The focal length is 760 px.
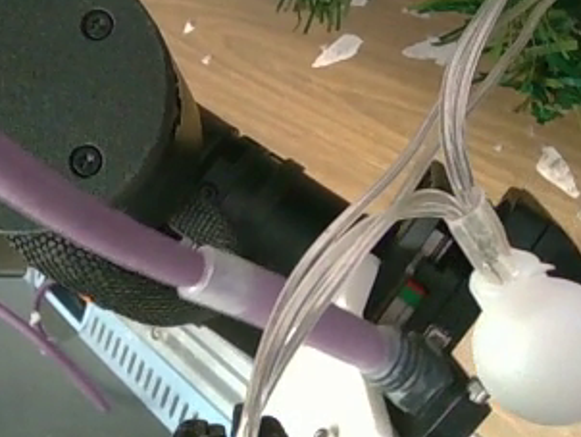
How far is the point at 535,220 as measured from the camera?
206 millimetres

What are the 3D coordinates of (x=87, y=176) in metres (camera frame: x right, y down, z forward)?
(-0.039, -0.008, 0.141)

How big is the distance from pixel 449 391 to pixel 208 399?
367 mm

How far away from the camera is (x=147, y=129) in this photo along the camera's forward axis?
0.14 metres

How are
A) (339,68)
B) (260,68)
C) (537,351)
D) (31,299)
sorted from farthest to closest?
(31,299) > (260,68) > (339,68) > (537,351)

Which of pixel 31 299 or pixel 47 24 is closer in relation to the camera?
pixel 47 24

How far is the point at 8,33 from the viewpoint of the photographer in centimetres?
14.2

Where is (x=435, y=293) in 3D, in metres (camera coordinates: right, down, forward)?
(0.037, 0.019, 0.199)

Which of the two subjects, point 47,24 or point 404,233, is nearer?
point 47,24

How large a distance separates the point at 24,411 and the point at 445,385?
57.3 cm

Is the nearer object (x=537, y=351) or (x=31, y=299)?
(x=537, y=351)

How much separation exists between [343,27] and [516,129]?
13.1cm

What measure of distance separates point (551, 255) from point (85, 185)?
121 millimetres

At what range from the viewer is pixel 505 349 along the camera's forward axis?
165 millimetres

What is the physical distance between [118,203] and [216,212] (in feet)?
0.22

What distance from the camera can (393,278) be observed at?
0.20 m

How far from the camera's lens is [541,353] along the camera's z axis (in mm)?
163

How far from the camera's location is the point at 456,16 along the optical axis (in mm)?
412

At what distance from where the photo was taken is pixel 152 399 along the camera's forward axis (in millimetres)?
542

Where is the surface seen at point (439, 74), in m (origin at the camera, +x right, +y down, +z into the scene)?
(0.080, -0.079, 0.416)

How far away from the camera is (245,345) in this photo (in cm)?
22.5

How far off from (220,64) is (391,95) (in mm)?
147

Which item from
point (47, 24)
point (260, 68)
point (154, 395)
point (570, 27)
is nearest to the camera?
point (47, 24)
